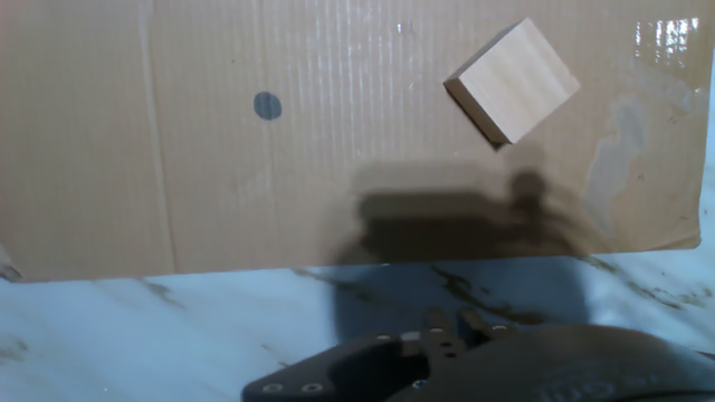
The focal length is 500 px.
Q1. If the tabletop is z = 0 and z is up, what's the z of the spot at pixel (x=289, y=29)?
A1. Around 0.0 cm.

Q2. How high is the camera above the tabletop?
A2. Around 40.4 cm.

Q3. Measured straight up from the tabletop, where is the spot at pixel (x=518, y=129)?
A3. Around 5.9 cm.

